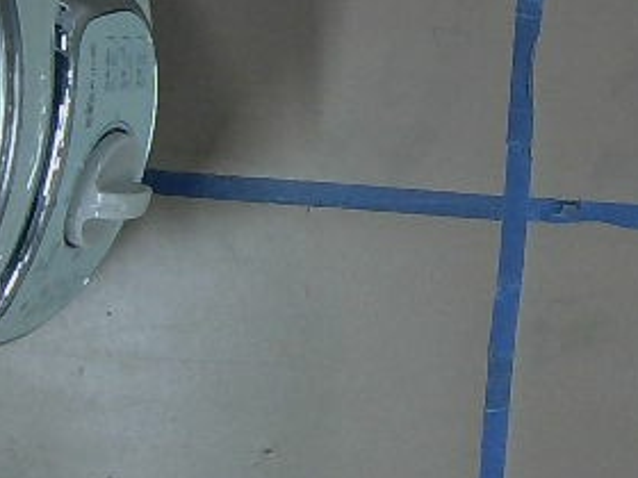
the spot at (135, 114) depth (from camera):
356 millimeters
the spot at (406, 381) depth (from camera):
438 millimeters
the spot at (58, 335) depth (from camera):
453 millimeters
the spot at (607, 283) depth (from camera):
418 millimeters
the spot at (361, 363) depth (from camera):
439 millimeters
